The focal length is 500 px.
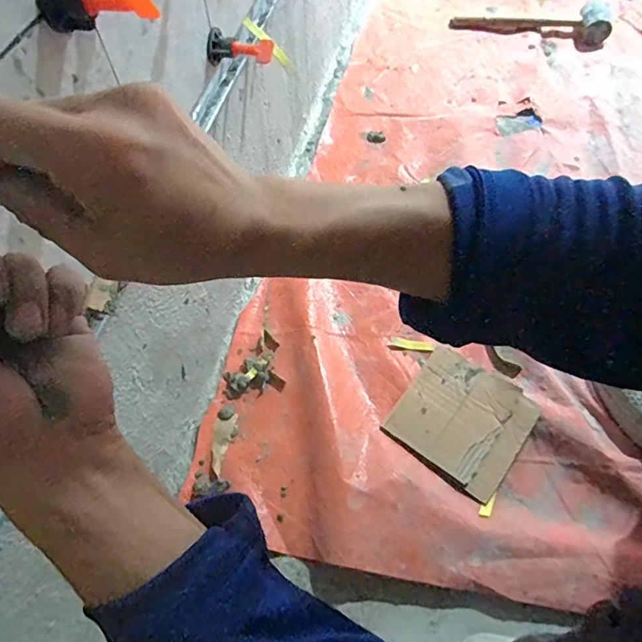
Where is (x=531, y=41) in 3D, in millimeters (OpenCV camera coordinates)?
(477, -634, 1095)

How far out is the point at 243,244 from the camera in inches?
8.20

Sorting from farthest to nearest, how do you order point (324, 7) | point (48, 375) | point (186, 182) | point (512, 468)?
point (324, 7) → point (512, 468) → point (48, 375) → point (186, 182)

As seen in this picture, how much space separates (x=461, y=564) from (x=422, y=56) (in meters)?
0.991

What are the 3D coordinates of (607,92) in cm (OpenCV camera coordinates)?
(57.9, -46.4, 99.3)

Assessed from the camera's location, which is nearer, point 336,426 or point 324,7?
point 336,426

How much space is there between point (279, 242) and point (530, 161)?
2.687ft

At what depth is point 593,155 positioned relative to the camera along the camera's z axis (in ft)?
2.969

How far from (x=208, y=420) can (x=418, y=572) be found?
30.9 cm

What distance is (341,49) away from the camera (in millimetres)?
1084

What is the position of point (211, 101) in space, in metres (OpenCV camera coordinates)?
(-0.116, -0.233, 0.508)

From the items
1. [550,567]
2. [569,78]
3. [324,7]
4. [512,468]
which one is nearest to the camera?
[550,567]

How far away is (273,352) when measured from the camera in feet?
2.379

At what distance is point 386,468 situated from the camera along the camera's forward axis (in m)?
0.630

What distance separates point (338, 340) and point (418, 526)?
260mm

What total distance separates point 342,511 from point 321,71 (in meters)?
0.821

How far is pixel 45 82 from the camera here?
262 millimetres

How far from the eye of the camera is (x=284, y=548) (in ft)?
1.977

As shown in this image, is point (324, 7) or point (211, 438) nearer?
point (211, 438)

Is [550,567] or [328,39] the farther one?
[328,39]

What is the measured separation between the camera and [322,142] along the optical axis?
3.087 ft

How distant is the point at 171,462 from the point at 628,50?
1231mm

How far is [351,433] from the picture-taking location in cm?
65.1
